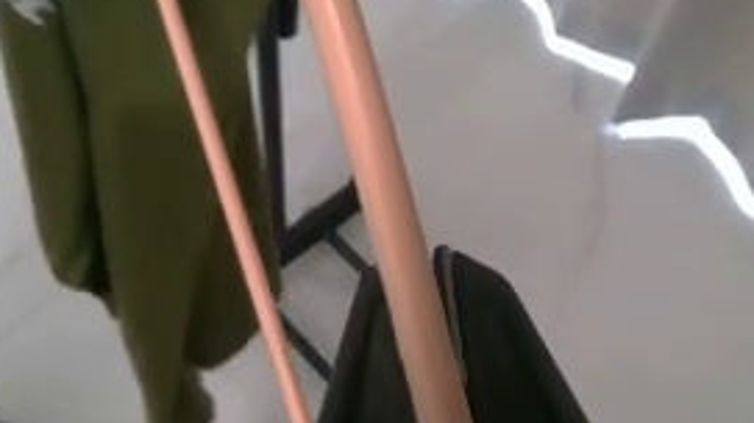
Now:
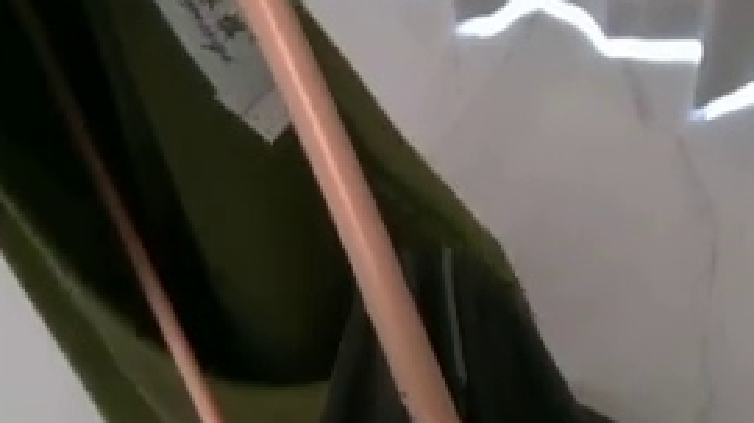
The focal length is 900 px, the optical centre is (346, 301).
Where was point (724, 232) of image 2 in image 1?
[603, 233]
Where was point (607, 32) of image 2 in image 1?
[559, 29]
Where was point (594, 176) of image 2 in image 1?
[510, 148]
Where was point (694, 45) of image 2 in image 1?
[627, 67]
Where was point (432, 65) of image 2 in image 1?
out of view
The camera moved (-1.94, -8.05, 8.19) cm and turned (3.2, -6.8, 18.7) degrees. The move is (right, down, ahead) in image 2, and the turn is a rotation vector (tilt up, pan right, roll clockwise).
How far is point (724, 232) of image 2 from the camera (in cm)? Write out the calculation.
Same point in image 1: (603, 233)
Lens distortion: small
Corrected for the turn = (603, 233) rotated by (-3.2, 6.8, -18.7) degrees = (690, 182)
Parallax in y = 182 − 232 = -50 px
Pixels from centre = 182 − 301 = -119 px
Depth = (focal length × move down − pixels from centre × move ahead) ÷ parallax = (900 × (-8.05) − (-119) × 8.19) ÷ (-50) = (-7245 − (-974.61)) ÷ (-50) = -6270.39 ÷ (-50) = 125.4 cm
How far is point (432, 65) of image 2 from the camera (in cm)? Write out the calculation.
Same point in image 1: out of view, so can't triangulate
Depth ≈ 147.6 cm
